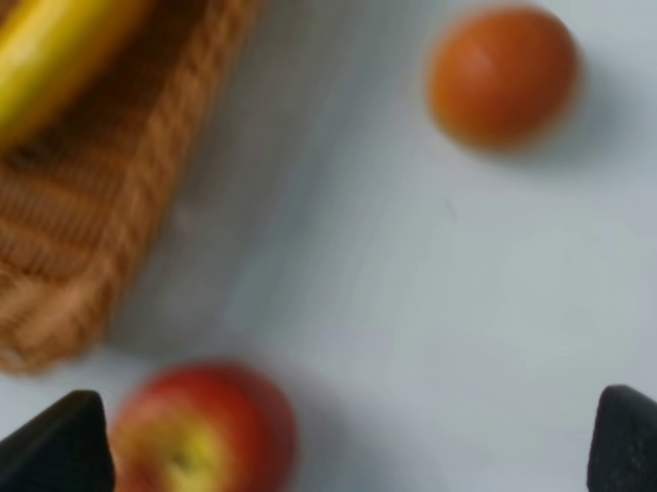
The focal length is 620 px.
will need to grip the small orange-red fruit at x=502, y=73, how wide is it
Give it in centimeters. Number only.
6.7
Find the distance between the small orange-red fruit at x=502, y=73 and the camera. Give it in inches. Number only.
10.5
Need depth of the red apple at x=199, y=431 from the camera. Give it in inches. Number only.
9.8
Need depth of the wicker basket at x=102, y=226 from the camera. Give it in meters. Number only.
0.309
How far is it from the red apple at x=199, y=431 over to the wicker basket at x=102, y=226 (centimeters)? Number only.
11.9
